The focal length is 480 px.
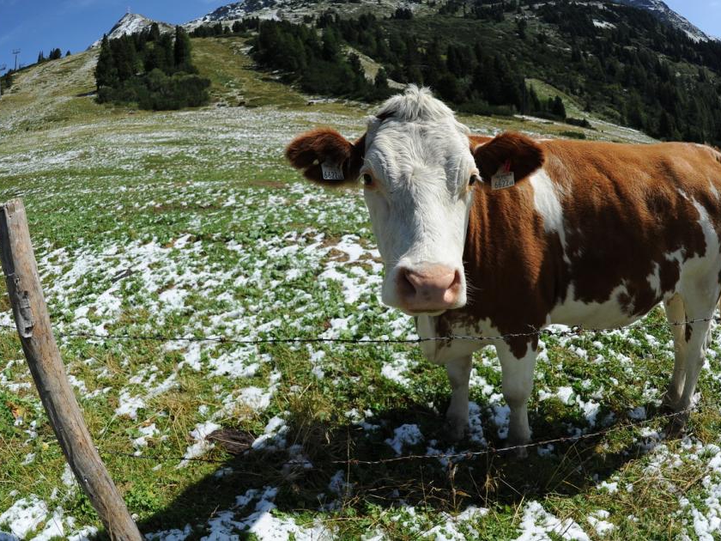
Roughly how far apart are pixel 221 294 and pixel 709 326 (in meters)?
6.89

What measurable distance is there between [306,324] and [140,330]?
263cm

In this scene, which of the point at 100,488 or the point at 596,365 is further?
the point at 596,365

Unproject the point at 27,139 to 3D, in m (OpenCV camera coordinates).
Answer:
(-28.17, -11.06, 41.16)

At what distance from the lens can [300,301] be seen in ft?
25.7

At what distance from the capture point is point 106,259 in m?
10.4

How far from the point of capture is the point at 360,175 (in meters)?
3.38

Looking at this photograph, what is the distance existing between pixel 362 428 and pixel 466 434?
1058mm

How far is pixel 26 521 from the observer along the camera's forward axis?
13.5 ft

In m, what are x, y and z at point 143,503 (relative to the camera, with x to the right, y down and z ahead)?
(-1.83, 1.97, 4.11)

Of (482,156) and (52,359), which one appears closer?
(52,359)

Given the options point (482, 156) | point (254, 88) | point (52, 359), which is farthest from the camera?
point (254, 88)

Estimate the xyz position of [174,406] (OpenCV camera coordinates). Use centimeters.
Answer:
(-208, 153, 545)

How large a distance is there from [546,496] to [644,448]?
1.43m

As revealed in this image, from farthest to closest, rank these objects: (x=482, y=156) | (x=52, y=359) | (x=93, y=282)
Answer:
(x=93, y=282) > (x=482, y=156) > (x=52, y=359)

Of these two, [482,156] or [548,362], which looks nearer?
[482,156]

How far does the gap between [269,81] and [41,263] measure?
213 feet

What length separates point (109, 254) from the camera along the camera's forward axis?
35.1ft

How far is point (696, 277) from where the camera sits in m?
4.85

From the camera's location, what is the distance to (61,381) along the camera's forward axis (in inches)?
120

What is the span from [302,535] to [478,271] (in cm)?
250

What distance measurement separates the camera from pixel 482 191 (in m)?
4.06

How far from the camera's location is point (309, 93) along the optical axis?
63.2 meters
